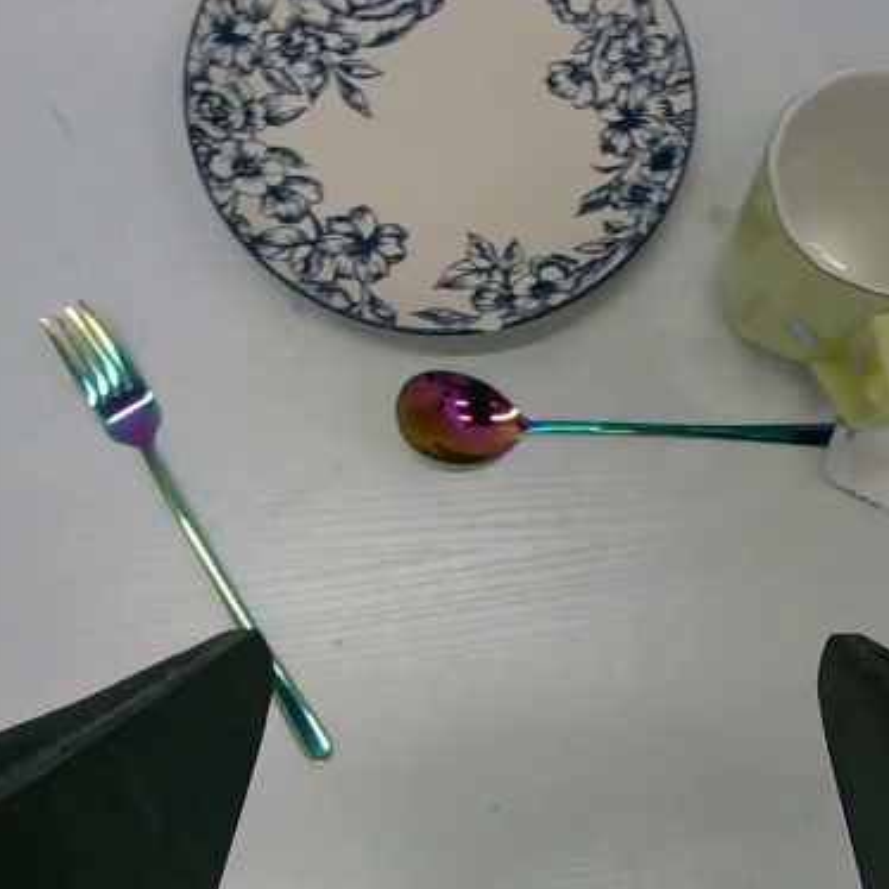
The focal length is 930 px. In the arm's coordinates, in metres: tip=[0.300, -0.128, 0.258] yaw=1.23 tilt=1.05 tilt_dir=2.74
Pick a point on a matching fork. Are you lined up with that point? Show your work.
Matching fork: at (186, 528)
Spot straight below the gripper: (504, 678)
Offset right in the image ≈ -0.133 m
Offset up in the image ≈ 0.060 m
Image right, in the arm's axes = (cos(yaw), sin(yaw)) = (cos(1.23), sin(1.23)) = (0.334, 0.942)
Image up, in the arm's axes = (-sin(yaw), cos(yaw)) = (-0.942, 0.334)
Move = offset right · image right + offset up · image up = -0.133 · (0.334, 0.942) + 0.060 · (-0.942, 0.334) = (-0.101, -0.105) m
Target = tip + move = (0.300, -0.128) + (-0.101, -0.105) = (0.199, -0.233) m
Distance to move = √((-0.101)² + (-0.105)²) = 0.146 m
Lined up (within 0.02 m)? 0.146 ≥ 0.02, so no
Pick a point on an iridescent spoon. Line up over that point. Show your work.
Iridescent spoon: at (545, 421)
Spot straight below the gripper: (504, 678)
Offset right in the image ≈ 0.016 m
Offset up in the image ≈ 0.110 m
Image right, in the arm's axes = (cos(yaw), sin(yaw)) = (cos(1.23), sin(1.23)) = (0.334, 0.942)
Image up, in the arm's axes = (-sin(yaw), cos(yaw)) = (-0.942, 0.334)
Move = offset right · image right + offset up · image up = 0.016 · (0.334, 0.942) + 0.110 · (-0.942, 0.334) = (-0.098, 0.052) m
Target = tip + move = (0.300, -0.128) + (-0.098, 0.052) = (0.202, -0.076) m
Distance to move = √((-0.098)² + 0.052²) = 0.111 m
Lined up before the move (within 0.02 m)? 0.111 ≥ 0.02, so no
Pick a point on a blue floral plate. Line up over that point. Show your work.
Blue floral plate: at (440, 124)
Spot straight below the gripper: (504, 678)
Offset right in the image ≈ -0.033 m
Offset up in the image ≈ 0.246 m
Image right, in the arm's axes = (cos(yaw), sin(yaw)) = (cos(1.23), sin(1.23)) = (0.334, 0.942)
Image up, in the arm's axes = (-sin(yaw), cos(yaw)) = (-0.942, 0.334)
Move = offset right · image right + offset up · image up = -0.033 · (0.334, 0.942) + 0.246 · (-0.942, 0.334) = (-0.243, 0.051) m
Target = tip + move = (0.300, -0.128) + (-0.243, 0.051) = (0.057, -0.077) m
Distance to move = √((-0.243)² + 0.051²) = 0.248 m
Lined up before the move (within 0.02 m)? 0.248 ≥ 0.02, so no
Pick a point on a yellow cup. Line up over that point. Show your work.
Yellow cup: at (868, 207)
Spot straight below the gripper: (504, 678)
Offset right in the image ≈ 0.126 m
Offset up in the image ≈ 0.167 m
Image right, in the arm's axes = (cos(yaw), sin(yaw)) = (cos(1.23), sin(1.23)) = (0.334, 0.942)
Image up, in the arm's axes = (-sin(yaw), cos(yaw)) = (-0.942, 0.334)
Move = offset right · image right + offset up · image up = 0.126 · (0.334, 0.942) + 0.167 · (-0.942, 0.334) = (-0.115, 0.174) m
Target = tip + move = (0.300, -0.128) + (-0.115, 0.174) = (0.185, 0.046) m
Distance to move = √((-0.115)² + 0.174²) = 0.209 m
Lined up before the move (within 0.02 m)? 0.209 ≥ 0.02, so no
